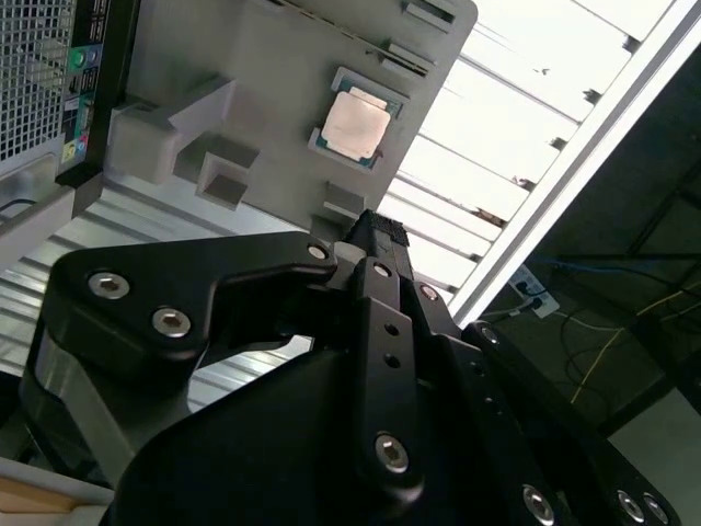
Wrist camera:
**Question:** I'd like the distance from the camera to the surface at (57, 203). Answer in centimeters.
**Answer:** about 30.3 cm

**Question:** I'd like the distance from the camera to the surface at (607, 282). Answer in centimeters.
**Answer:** about 130.1 cm

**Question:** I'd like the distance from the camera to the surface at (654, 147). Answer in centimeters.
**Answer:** about 111.5 cm

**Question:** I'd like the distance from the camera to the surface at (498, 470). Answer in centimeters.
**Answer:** about 7.0 cm

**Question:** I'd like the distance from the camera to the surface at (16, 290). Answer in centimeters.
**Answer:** about 43.3 cm

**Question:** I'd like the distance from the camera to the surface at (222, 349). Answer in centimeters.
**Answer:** about 10.0 cm

